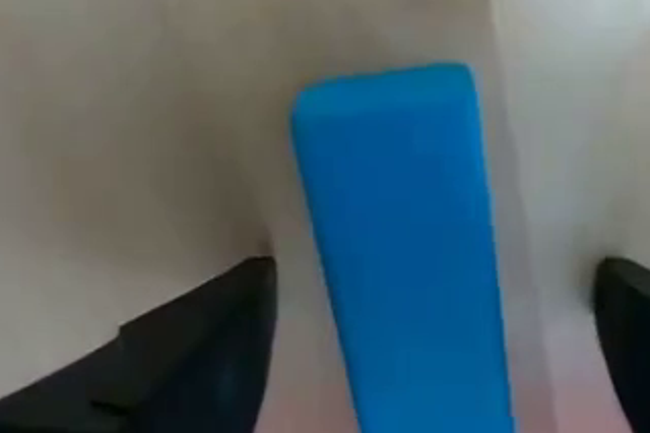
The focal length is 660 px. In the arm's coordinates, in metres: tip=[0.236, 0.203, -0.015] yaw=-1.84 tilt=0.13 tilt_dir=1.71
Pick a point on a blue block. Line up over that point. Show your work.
Blue block: at (409, 287)
Spot straight below the gripper: (444, 281)
Error right in the picture ≈ -0.005 m
Error up in the picture ≈ 0.014 m
Picture right, in the arm's axes = (cos(yaw), sin(yaw)) = (cos(-1.84), sin(-1.84)) = (-0.266, -0.964)
Picture up, in the arm's axes = (-sin(yaw), cos(yaw)) = (0.964, -0.266)
Move = error right · picture right + error up · picture up = -0.005 · (-0.266, -0.964) + 0.014 · (0.964, -0.266) = (0.015, 0.001) m
New position = tip + move = (0.236, 0.203) + (0.015, 0.001) = (0.251, 0.204) m
Length of the move = √(0.015² + 0.001²) = 0.015 m
Lined up already (within 0.02 m)? 0.015 < 0.02, so yes
